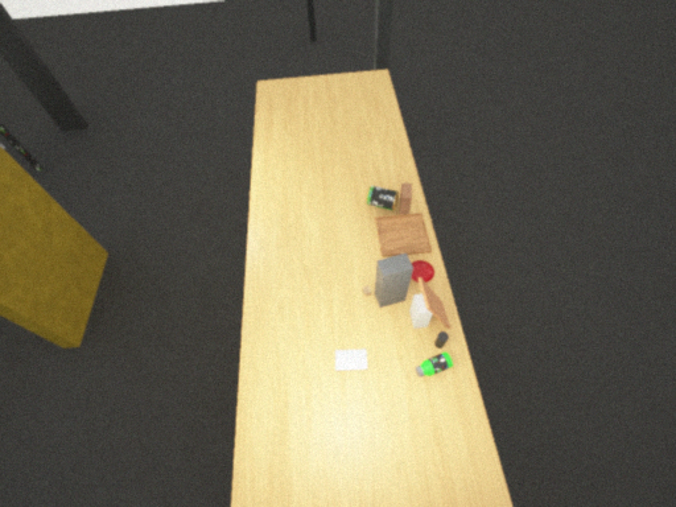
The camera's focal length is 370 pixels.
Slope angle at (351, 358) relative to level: 0 degrees
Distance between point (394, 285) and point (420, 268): 0.212 metres
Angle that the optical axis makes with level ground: 56 degrees
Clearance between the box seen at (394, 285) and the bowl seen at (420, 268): 0.044 metres
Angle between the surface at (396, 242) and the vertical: 90 degrees
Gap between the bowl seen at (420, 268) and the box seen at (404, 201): 0.214 metres
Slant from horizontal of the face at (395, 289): 90 degrees
